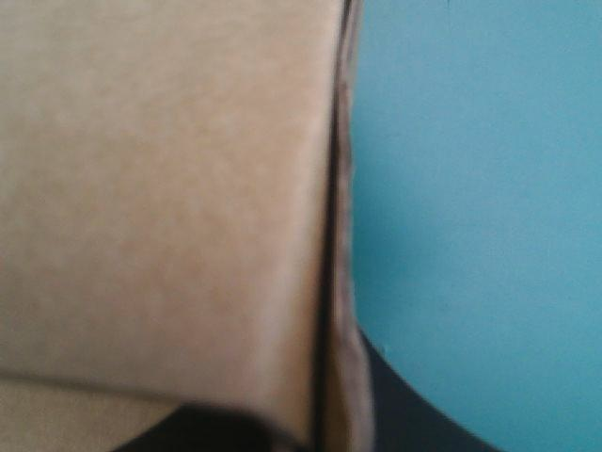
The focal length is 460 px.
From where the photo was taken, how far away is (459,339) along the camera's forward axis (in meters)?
0.22

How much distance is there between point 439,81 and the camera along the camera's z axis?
0.713 feet

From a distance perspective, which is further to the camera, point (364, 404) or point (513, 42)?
point (513, 42)

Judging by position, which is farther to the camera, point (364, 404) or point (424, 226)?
point (424, 226)

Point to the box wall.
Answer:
(168,188)

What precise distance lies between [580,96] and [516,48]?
0.04 metres

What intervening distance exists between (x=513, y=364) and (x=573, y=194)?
0.08m

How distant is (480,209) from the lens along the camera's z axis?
21.9 centimetres

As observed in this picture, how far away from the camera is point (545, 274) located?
0.22 metres

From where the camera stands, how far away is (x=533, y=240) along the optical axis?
0.22 metres

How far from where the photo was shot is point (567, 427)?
220 millimetres

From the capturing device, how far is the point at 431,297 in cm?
22.4

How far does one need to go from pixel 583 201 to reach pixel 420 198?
0.07 m

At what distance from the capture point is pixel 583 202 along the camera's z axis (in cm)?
21.3

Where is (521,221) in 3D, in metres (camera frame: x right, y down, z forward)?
(0.103, 0.008, 0.217)

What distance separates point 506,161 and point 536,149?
0.01 metres

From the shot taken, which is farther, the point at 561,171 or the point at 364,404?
the point at 561,171

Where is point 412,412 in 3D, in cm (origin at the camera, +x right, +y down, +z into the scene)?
(1.7, 3.1, 7.0)
